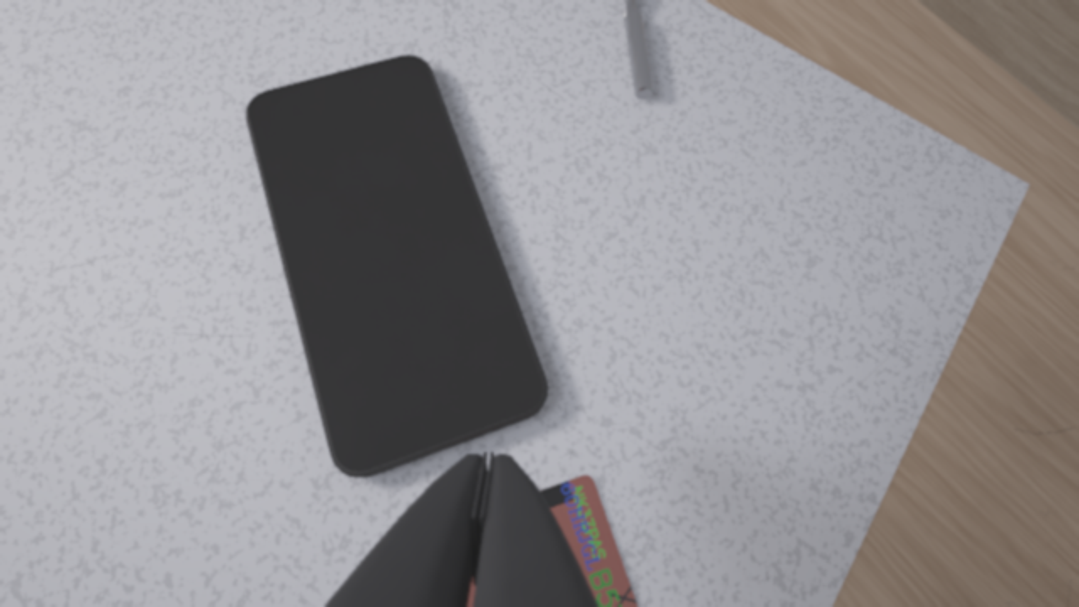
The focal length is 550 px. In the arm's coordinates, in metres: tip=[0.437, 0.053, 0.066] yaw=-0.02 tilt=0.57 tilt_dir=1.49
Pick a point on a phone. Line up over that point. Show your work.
Phone: pixel (391, 267)
Where the gripper would land: (498, 478)
Offset right in the image ≈ -0.040 m
Offset up in the image ≈ 0.073 m
Image right, in the arm's axes = (cos(yaw), sin(yaw)) = (cos(-0.02), sin(-0.02)) = (1.000, -0.020)
Image up, in the arm's axes = (-sin(yaw), cos(yaw)) = (0.020, 1.000)
Move = offset right × image right + offset up × image up = -0.040 × (1.000, -0.020) + 0.073 × (0.020, 1.000) = (-0.039, 0.074) m
New position = tip + move = (0.437, 0.053) + (-0.039, 0.074) = (0.398, 0.127) m
Distance to move = √((-0.039)² + 0.074²) = 0.084 m
Already lined up (within 0.02 m)? 0.084 ≥ 0.02, so no
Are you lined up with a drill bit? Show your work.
Drill bit: pixel (638, 51)
Where the gripper would land: (498, 478)
Offset right in the image ≈ 0.053 m
Offset up in the image ≈ 0.172 m
Image right, in the arm's axes = (cos(yaw), sin(yaw)) = (cos(-0.02), sin(-0.02)) = (1.000, -0.020)
Image up, in the arm's axes = (-sin(yaw), cos(yaw)) = (0.020, 1.000)
Move = offset right × image right + offset up × image up = 0.053 × (1.000, -0.020) + 0.172 × (0.020, 1.000) = (0.056, 0.171) m
New position = tip + move = (0.437, 0.053) + (0.056, 0.171) = (0.493, 0.224) m
Distance to move = √(0.056² + 0.171²) = 0.180 m
Lined up (within 0.02 m)? 0.180 ≥ 0.02, so no
